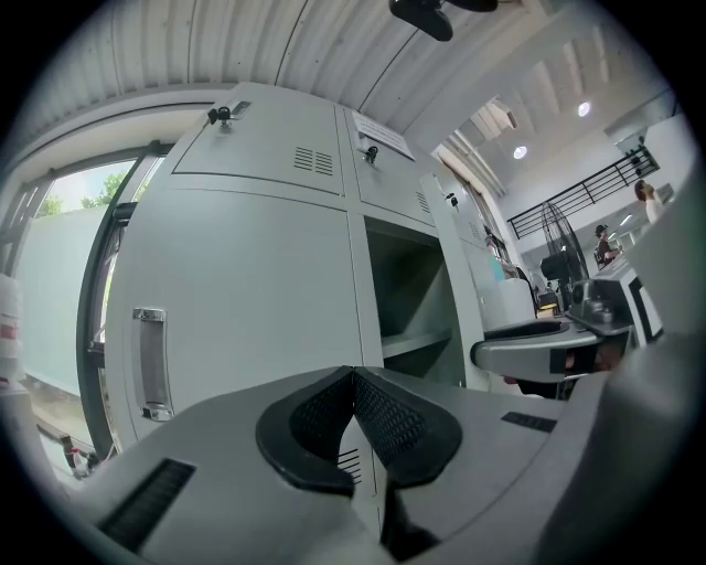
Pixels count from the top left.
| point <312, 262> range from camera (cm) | 19.3 |
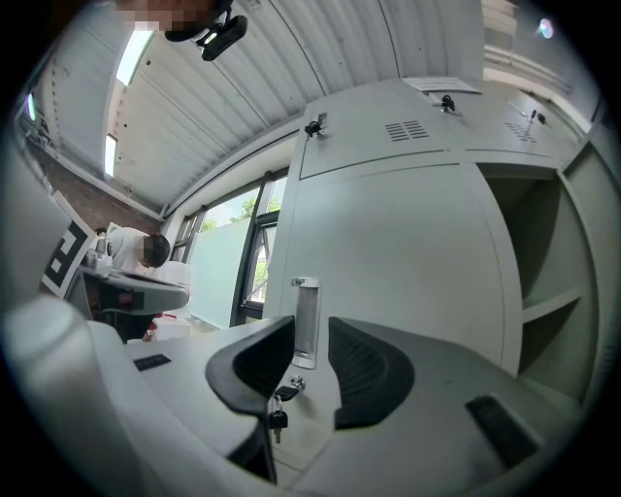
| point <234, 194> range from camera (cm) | 199.3 |
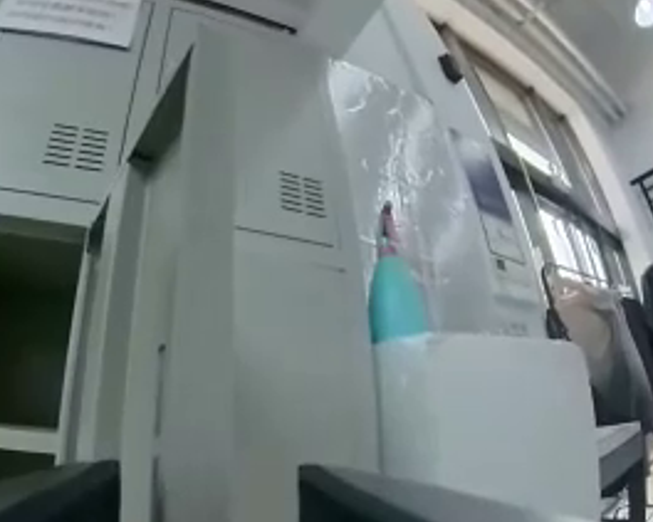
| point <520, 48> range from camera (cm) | 390.9 |
